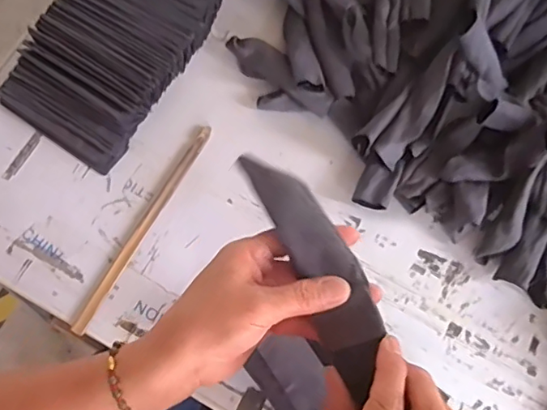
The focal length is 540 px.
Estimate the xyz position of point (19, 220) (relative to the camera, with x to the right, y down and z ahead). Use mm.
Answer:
(-272, 17, 549)

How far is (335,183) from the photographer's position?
2.090 ft

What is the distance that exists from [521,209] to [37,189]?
0.52m

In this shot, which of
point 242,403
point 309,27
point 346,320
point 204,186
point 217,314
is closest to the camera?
point 217,314

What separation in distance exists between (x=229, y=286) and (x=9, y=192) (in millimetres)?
352

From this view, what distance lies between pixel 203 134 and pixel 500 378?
40.9 centimetres

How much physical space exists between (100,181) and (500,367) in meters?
0.47

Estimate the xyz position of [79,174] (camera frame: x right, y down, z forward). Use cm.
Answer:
(-21.6, -3.3, 58.0)

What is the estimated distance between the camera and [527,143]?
0.62 meters

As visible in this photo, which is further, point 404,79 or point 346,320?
point 404,79

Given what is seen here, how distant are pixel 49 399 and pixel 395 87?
1.646 ft

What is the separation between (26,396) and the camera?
0.33 meters

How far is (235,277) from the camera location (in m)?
0.34

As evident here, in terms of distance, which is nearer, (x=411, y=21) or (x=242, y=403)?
(x=242, y=403)

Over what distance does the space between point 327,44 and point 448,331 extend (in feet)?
1.15

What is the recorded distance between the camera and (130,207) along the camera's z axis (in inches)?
22.82

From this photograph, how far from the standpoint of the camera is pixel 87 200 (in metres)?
0.57

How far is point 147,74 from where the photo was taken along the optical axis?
1.936 feet

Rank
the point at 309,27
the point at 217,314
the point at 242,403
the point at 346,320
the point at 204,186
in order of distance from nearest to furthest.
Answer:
the point at 217,314 → the point at 346,320 → the point at 242,403 → the point at 204,186 → the point at 309,27

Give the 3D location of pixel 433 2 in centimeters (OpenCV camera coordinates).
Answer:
(17.8, -23.2, 68.8)

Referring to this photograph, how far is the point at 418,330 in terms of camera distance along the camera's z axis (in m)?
0.59

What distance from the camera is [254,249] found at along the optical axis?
14.11 inches

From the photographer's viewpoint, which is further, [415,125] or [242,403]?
[415,125]
